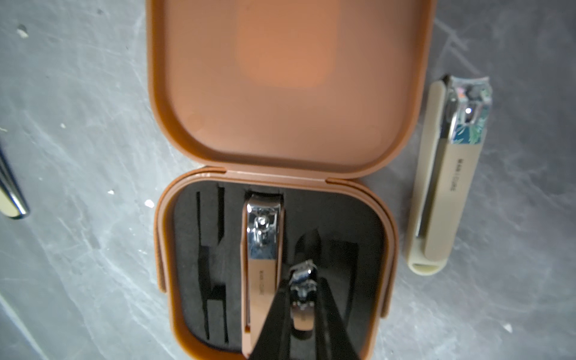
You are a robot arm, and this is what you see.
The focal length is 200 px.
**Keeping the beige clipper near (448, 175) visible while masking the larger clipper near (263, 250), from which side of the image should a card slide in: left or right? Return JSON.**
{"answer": "left"}

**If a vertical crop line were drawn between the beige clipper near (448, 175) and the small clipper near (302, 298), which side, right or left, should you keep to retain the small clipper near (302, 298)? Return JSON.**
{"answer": "left"}

